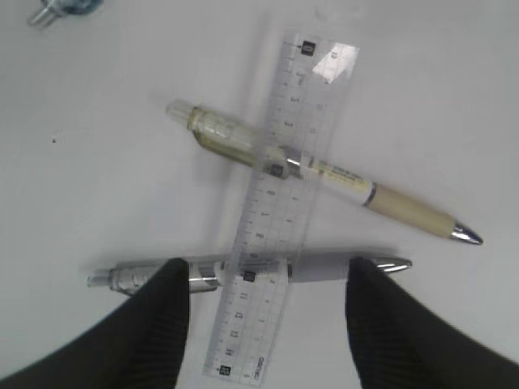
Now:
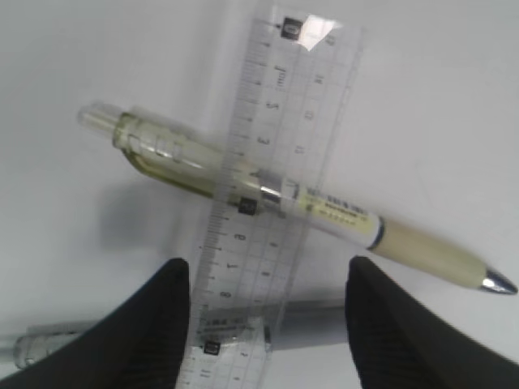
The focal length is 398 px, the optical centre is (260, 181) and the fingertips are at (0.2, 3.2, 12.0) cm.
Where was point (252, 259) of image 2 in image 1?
[279, 209]
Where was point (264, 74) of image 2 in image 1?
[289, 78]
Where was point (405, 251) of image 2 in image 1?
[391, 207]
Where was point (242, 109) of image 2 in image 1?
[274, 102]
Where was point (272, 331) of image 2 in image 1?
[293, 266]
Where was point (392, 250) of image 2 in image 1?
[381, 206]
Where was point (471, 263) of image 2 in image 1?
[443, 219]
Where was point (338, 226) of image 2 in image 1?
[341, 186]
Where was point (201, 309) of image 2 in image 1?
[242, 246]
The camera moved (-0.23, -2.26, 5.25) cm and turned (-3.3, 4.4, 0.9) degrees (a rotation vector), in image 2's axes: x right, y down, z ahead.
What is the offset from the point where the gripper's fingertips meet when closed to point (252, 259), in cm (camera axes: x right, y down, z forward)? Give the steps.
Match in image 1: (279, 209)
Lens distortion: small
Corrected for the turn = (279, 209) rotated by (3.3, -4.4, -0.9) degrees = (249, 186)
Disparity in y = 186 − 259 = -73 px
Pixels from centre = 186 − 181 = 5 px
Depth = (focal length × move down − pixels from centre × move ahead) / disparity = (398 × (-2.26) − 5 × 5.25) / (-73) = (-899.48 − 26.25) / (-73) = -925.73 / (-73) = 12.7 cm
Right of the camera = (x − centre x) × depth / focal length = (252 − 260) × 12.7 / 398 = -0.3 cm
Down from the camera = (y − centre y) × depth / focal length = (259 − 181) × 12.7 / 398 = 2.5 cm
Offset = (right, down, depth) − fingertips = (-0.3, 2.5, 12.7) − (0.2, 3.2, 12.0) = (-0.5, -0.7, 0.7) cm
Would closing now pinch that exact spot? maybe
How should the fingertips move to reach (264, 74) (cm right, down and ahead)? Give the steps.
Match in image 1: (289, 78)
Lens distortion: small
Corrected for the turn = (289, 78) rotated by (3.3, -4.4, -0.9) degrees = (257, 53)
Disparity in y = 53 − 74 = -21 px
Pixels from centre = 53 − 181 = -128 px
Depth = (focal length × move down − pixels from centre × move ahead) / disparity = (398 × (-2.26) − (-128) × 5.25) / (-21) = (-899.48 − (-672)) / (-21) = -227.48 / (-21) = 10.8 cm
Right of the camera = (x − centre x) × depth / focal length = (264 − 260) × 10.8 / 398 = 0.1 cm
Down from the camera = (y − centre y) × depth / focal length = (74 − 181) × 10.8 / 398 = -2.9 cm
Offset = (right, down, depth) − fingertips = (0.1, -2.9, 10.8) − (0.2, 3.2, 12.0) = (-0.1, -6.1, -1.2) cm
Would closing now pinch that exact spot? no
